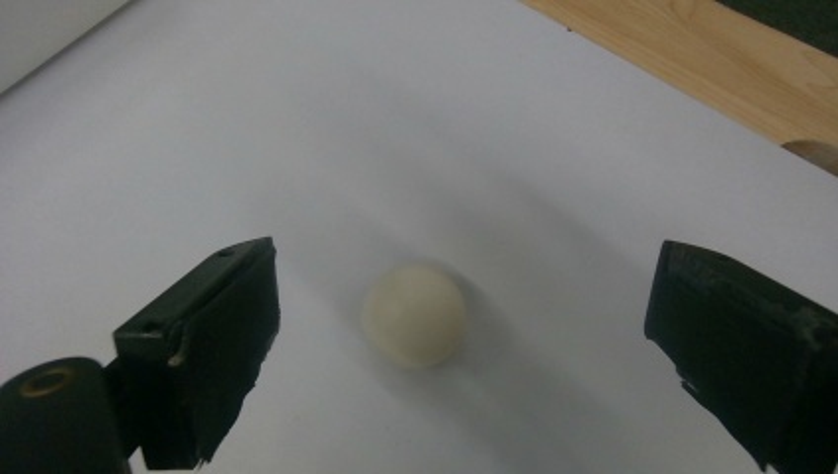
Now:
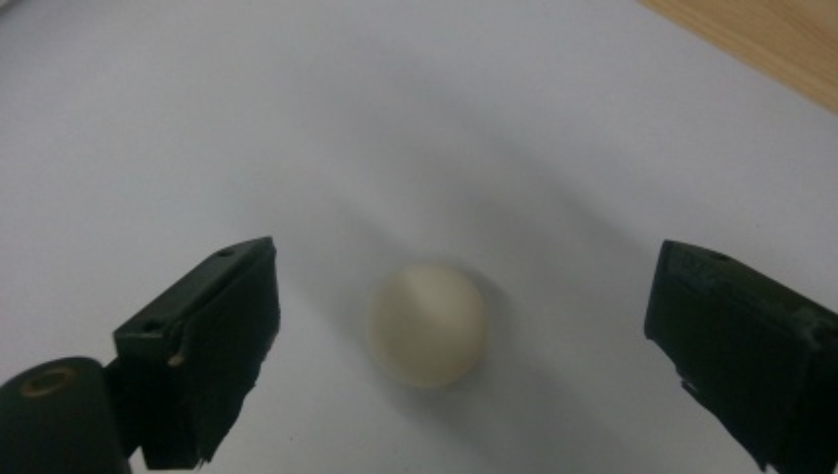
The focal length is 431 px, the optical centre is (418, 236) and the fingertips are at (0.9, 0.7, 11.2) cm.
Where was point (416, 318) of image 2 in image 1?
[406, 310]
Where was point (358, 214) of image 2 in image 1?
[357, 222]
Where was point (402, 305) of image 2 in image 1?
[396, 300]
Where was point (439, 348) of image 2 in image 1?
[427, 336]
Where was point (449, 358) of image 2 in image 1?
[435, 345]
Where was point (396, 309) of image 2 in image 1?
[390, 304]
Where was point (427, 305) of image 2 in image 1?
[418, 301]
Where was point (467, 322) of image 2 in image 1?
[452, 317]
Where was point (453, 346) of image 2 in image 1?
[438, 334]
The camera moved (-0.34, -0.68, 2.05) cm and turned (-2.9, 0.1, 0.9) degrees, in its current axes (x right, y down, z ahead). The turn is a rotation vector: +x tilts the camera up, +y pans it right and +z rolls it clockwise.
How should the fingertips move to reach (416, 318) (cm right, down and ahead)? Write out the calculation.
Same point in image 1: (406, 310)
Lens distortion: small
Without the rotation = (406, 310) rotated by (2.9, -0.1, -0.9) degrees = (406, 288)
Parallax in y = 288 − 318 = -30 px
Pixels from centre = 288 − 236 = 52 px
Depth = (focal length × move down − pixels from centre × move ahead) / parallax = (431 × (-0.68) − 52 × 2.05) / (-30) = (-293.08 − 106.6) / (-30) = -399.68 / (-30) = 13.3 cm
Right of the camera = (x − centre x) × depth / focal length = (416 − 418) × 13.3 / 431 = -0.1 cm
Down from the camera = (y − centre y) × depth / focal length = (318 − 236) × 13.3 / 431 = 2.5 cm
From the fingertips = (right, down, depth) − fingertips = (-0.1, 2.5, 13.3) − (0.9, 0.7, 11.2) = (-1.0, 1.8, 2.1) cm
If I closed now, would that point be between the fingertips? no
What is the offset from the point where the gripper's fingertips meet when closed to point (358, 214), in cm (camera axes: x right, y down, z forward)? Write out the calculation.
Same point in image 1: (357, 222)
Lens distortion: small
Without the rotation = (357, 222) rotated by (2.9, -0.1, -0.9) degrees = (356, 201)
Parallax in y = 201 − 214 = -13 px
Pixels from centre = 201 − 236 = -35 px
Depth = (focal length × move down − pixels from centre × move ahead) / parallax = (431 × (-0.68) − (-35) × 2.05) / (-13) = (-293.08 − (-71.75)) / (-13) = -221.33 / (-13) = 17.0 cm
Right of the camera = (x − centre x) × depth / focal length = (358 − 418) × 17.0 / 431 = -2.4 cm
Down from the camera = (y − centre y) × depth / focal length = (214 − 236) × 17.0 / 431 = -0.9 cm
From the fingertips = (right, down, depth) − fingertips = (-2.4, -0.9, 17.0) − (0.9, 0.7, 11.2) = (-3.3, -1.6, 5.8) cm
If I closed now, would that point be between the fingertips? no
